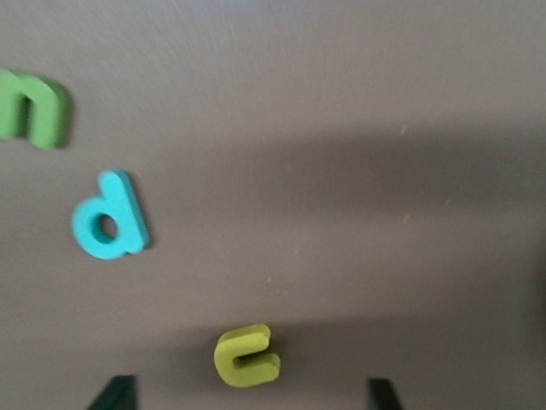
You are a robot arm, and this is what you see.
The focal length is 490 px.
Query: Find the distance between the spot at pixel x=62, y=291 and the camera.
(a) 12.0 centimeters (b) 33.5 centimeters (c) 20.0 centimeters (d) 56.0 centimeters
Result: c
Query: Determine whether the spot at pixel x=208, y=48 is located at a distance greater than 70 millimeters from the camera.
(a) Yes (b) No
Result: a
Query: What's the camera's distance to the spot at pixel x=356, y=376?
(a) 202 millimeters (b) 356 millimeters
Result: a
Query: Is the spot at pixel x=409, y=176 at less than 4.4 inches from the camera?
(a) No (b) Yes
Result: a
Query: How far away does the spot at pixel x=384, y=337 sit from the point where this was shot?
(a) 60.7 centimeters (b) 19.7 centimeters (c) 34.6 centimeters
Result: b
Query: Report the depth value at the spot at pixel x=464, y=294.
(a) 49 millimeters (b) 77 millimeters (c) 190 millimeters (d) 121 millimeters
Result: c
